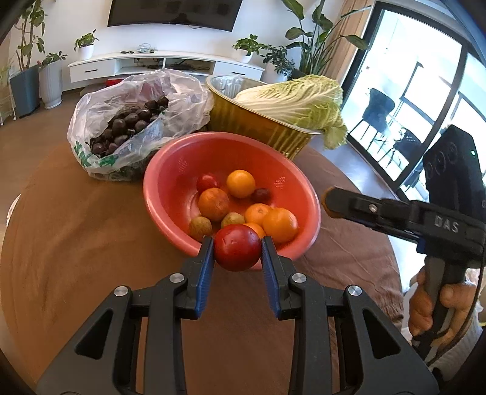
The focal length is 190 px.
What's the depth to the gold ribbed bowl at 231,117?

27.2 cm

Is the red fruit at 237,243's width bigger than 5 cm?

no

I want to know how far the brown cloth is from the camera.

15.3 cm

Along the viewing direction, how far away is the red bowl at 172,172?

20.7 cm

